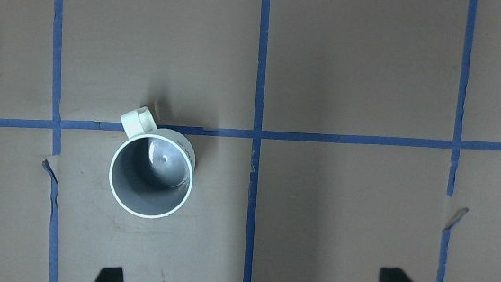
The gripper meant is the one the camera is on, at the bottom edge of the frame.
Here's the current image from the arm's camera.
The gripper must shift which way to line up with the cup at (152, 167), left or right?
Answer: left
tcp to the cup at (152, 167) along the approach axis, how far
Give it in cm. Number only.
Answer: 34.5
